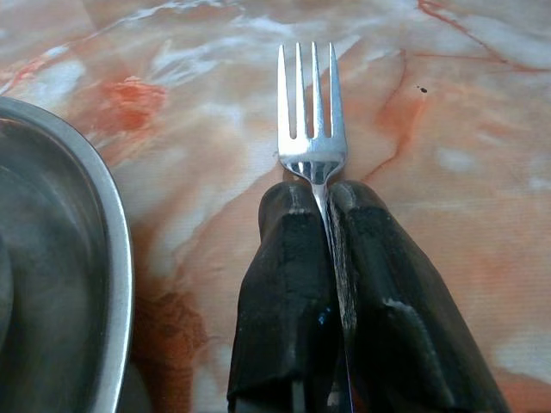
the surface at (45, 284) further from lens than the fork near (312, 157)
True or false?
false
